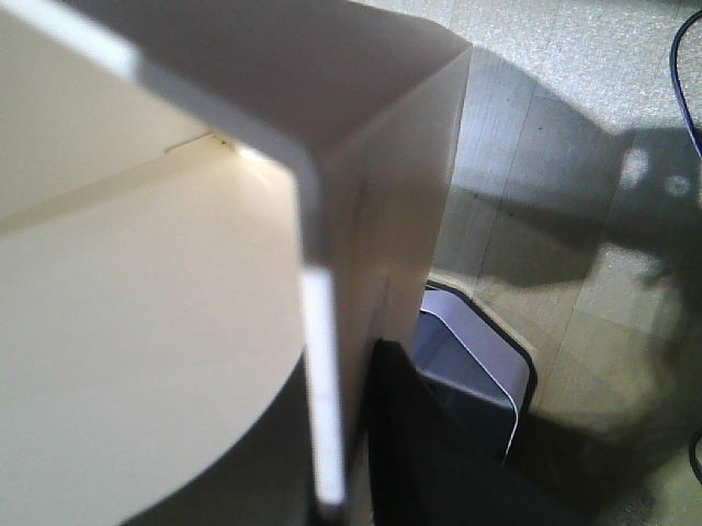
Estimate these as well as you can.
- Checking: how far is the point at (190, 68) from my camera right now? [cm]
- 7.5 cm
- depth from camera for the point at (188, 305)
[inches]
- 11.6 in
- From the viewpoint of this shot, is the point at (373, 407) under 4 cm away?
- No
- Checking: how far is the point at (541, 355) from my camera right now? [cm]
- 81.3 cm
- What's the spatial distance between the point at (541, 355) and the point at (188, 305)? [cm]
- 64.8 cm
